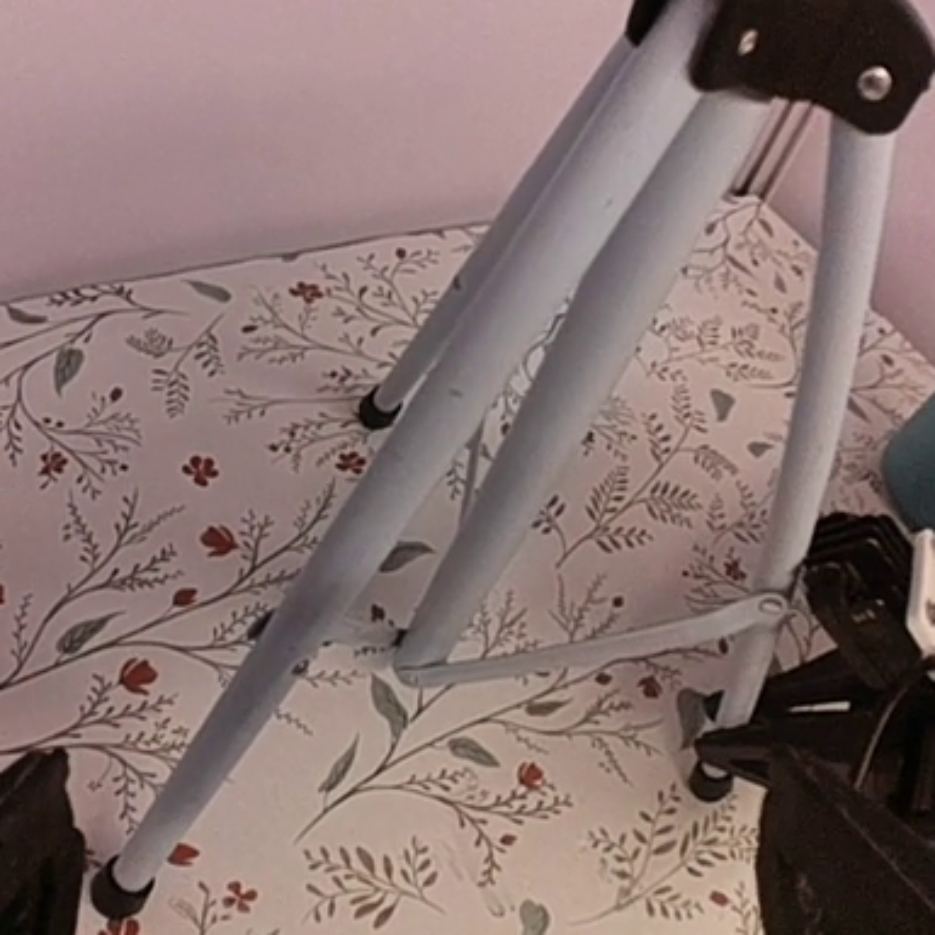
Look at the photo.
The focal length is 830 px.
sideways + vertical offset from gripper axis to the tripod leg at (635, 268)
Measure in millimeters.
The gripper should go 45 millimeters right and 38 millimeters up.
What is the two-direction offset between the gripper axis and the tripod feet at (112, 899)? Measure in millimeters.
You'd move 103 millimeters left and 168 millimeters down.
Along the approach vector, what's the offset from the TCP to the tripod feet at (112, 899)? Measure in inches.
That'd be 2.9 inches.
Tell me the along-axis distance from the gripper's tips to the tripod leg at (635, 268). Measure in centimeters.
That'd be 10.0 centimeters.
